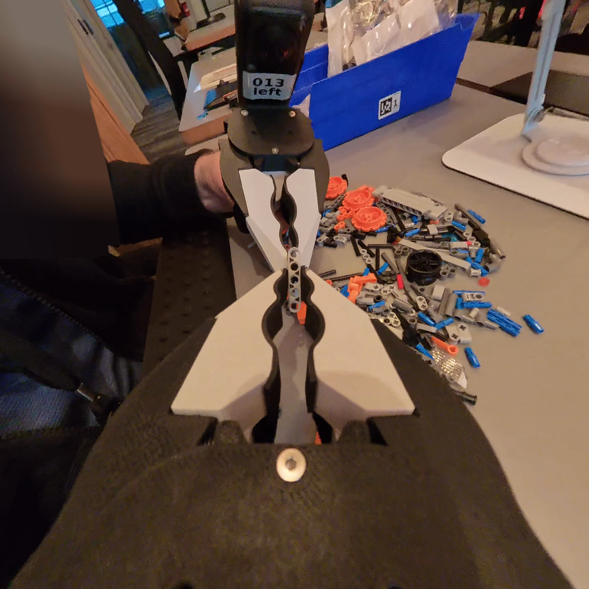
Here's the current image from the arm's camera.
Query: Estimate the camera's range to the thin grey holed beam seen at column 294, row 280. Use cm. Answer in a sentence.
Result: The z-distance from the camera to the thin grey holed beam seen at column 294, row 280 is 15.2 cm.
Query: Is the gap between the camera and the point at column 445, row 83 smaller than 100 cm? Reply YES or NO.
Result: YES
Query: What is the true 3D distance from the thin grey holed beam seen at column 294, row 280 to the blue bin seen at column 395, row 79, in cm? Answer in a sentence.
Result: The distance of the thin grey holed beam seen at column 294, row 280 from the blue bin seen at column 395, row 79 is about 44.5 cm.
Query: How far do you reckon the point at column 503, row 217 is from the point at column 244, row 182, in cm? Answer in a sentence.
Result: A string stretched from the point at column 503, row 217 to the point at column 244, row 182 would measure 27.4 cm.
